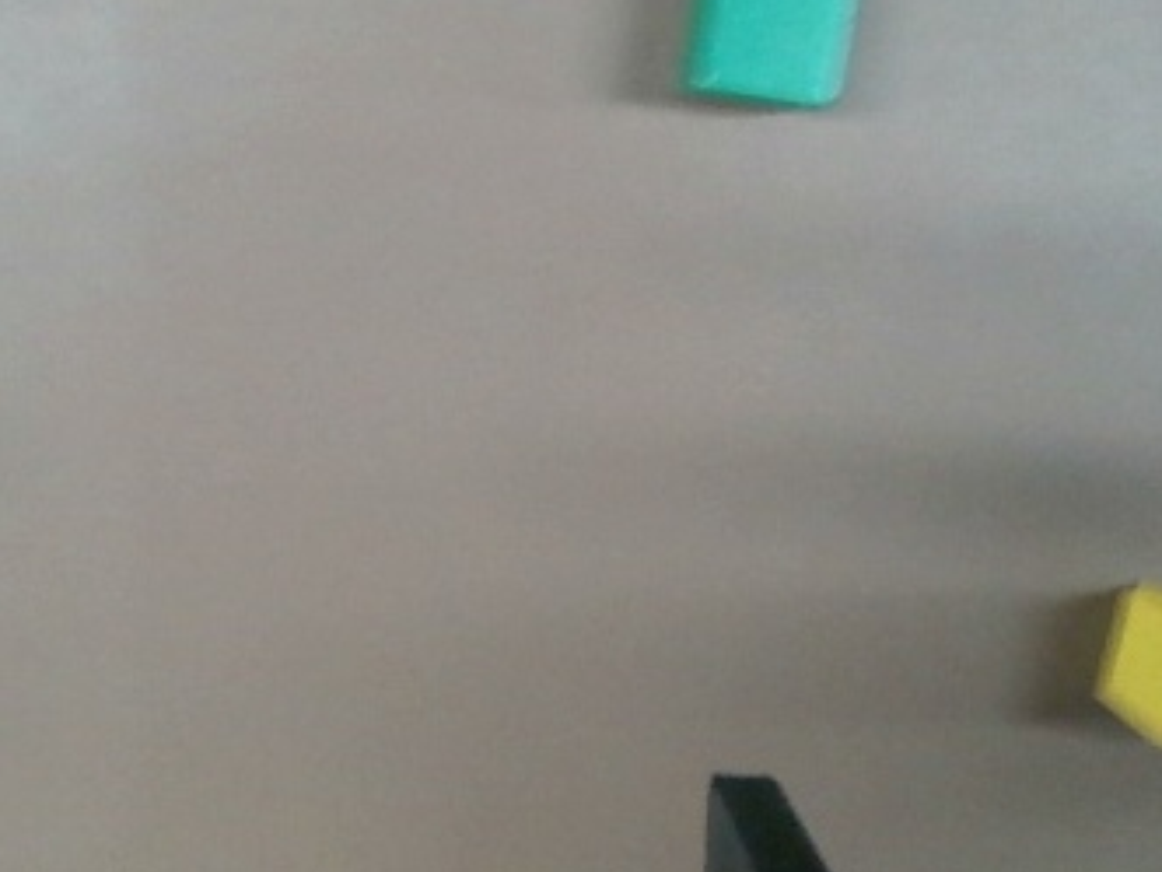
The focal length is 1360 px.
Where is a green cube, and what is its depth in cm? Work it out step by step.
Pixel: (771, 26)
Edges: (690, 19), (850, 42)
Apparent size = sqrt((850 - 690)^2 + (42 - 19)^2) = 162 px
True size ≈ 5.7 cm
Depth = focal length * true size / apparent size = 1360 * 5.7 / 162 = 47.9 cm
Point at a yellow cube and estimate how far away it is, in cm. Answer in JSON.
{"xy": [1160, 632], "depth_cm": 53.9}
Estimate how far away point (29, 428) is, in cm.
56.4
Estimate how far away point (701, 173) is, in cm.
53.9
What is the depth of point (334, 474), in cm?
56.3
